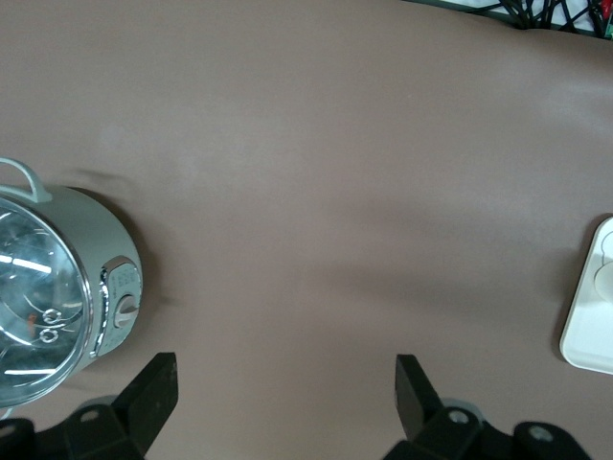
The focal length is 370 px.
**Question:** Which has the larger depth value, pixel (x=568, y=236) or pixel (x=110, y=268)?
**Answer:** Pixel (x=568, y=236) sits farther back.

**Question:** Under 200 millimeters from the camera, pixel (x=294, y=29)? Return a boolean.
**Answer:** False

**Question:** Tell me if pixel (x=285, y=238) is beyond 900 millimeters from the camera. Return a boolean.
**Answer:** False

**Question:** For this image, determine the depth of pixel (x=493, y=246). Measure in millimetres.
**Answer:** The camera is 513 millimeters from pixel (x=493, y=246).

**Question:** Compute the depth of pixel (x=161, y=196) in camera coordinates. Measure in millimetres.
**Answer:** The depth is 514 millimeters.

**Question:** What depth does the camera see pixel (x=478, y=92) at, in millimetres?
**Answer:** 487 millimeters from the camera.

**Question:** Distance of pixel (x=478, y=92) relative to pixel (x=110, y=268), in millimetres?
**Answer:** 511 millimeters

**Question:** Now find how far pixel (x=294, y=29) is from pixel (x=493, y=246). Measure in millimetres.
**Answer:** 397 millimeters or so.

